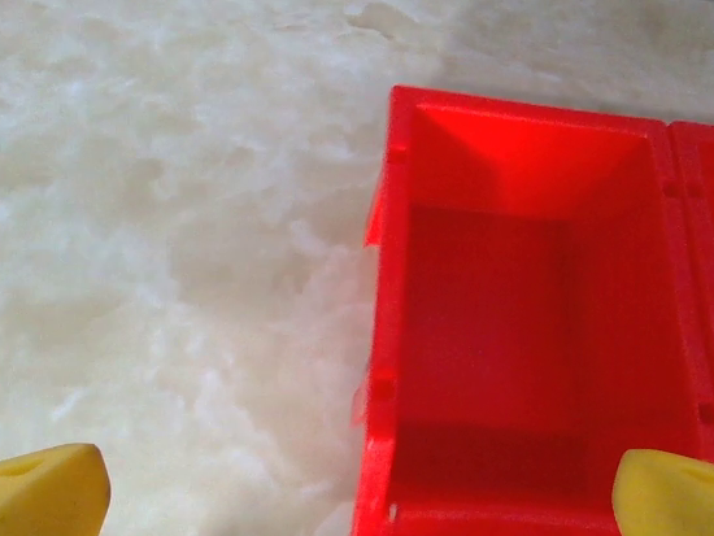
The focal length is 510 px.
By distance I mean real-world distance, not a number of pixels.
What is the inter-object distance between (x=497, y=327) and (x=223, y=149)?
0.175 m

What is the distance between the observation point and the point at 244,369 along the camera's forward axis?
0.788ft

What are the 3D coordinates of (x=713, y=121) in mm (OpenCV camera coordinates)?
(228, -94, 327)

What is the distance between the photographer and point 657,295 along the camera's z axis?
20.7 cm

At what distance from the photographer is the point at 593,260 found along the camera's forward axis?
258 mm

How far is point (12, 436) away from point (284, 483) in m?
0.122

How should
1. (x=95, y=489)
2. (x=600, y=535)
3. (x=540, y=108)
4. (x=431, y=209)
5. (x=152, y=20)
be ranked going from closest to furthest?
(x=95, y=489), (x=600, y=535), (x=540, y=108), (x=431, y=209), (x=152, y=20)

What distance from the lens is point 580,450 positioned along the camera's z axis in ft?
0.778

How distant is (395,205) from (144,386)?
0.468 feet

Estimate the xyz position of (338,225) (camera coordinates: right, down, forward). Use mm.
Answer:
(-10, -23, 273)

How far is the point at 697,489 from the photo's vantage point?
0.072 m

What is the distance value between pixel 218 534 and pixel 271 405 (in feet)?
0.190

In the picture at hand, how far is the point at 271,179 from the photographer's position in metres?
0.280

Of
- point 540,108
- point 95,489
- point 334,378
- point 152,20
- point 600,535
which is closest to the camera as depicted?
point 95,489

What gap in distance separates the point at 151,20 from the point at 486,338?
0.272 meters

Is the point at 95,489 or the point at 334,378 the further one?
the point at 334,378

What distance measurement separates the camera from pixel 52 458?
8.1 centimetres

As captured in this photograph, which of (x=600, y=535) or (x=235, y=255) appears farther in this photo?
(x=235, y=255)

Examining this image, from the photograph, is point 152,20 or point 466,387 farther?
point 152,20

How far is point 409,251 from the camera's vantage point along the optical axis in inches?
10.54

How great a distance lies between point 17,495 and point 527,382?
222 millimetres

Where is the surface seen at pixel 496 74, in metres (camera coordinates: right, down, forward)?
(0.088, -0.121, 0.324)

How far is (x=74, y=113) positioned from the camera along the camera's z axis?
284 millimetres
